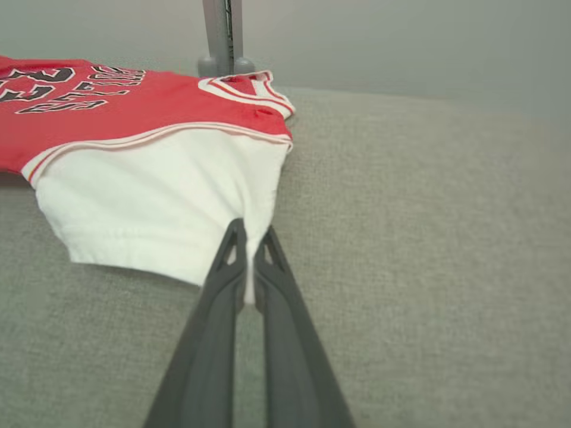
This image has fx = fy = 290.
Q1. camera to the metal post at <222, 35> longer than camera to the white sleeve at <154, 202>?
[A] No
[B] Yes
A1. [B]

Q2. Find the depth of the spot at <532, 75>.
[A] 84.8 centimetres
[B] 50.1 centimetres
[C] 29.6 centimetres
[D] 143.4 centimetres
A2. [B]

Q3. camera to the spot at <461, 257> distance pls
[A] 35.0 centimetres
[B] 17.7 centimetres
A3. [B]

